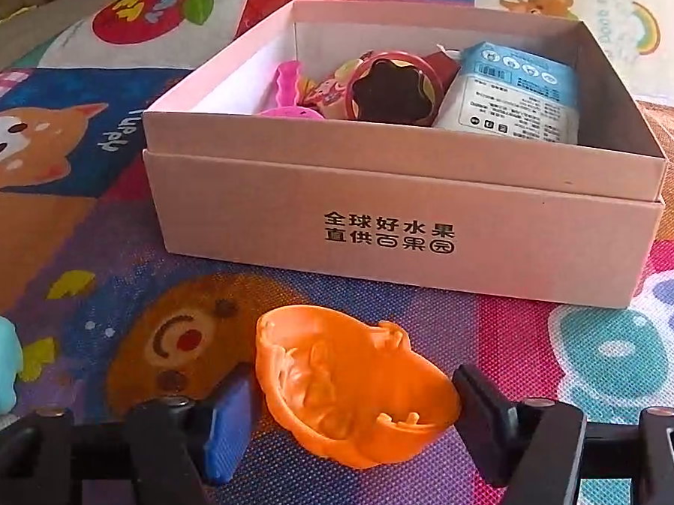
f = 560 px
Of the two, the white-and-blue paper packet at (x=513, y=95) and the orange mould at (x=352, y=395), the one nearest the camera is the orange mould.
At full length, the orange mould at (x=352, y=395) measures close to 4.5 centimeters.
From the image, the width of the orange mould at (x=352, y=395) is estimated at 3.2 centimeters.
